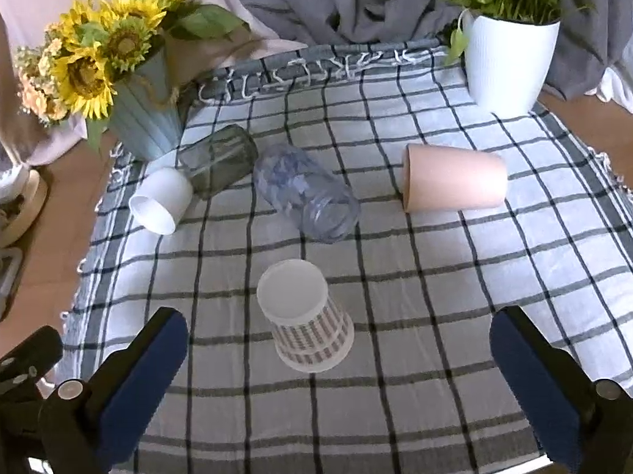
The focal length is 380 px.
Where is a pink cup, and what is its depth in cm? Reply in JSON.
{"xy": [455, 177], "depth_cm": 36.8}
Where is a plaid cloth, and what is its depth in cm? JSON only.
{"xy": [455, 362], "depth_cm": 29.9}
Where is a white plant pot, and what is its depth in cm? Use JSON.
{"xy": [509, 64], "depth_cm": 44.5}
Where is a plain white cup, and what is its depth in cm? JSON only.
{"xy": [162, 200], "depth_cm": 40.8}
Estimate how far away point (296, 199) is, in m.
0.371
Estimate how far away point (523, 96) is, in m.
0.483
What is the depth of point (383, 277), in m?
0.369
